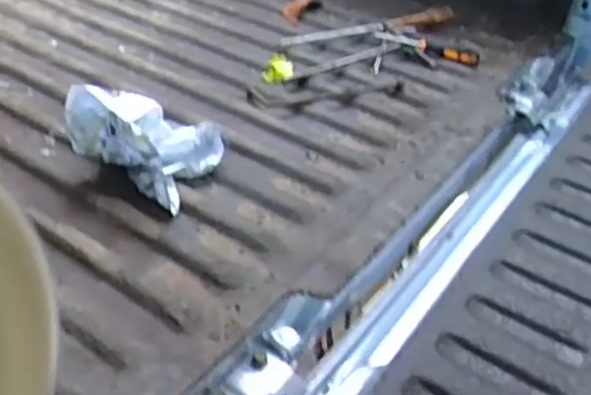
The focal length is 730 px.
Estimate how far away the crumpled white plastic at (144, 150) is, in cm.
98.4
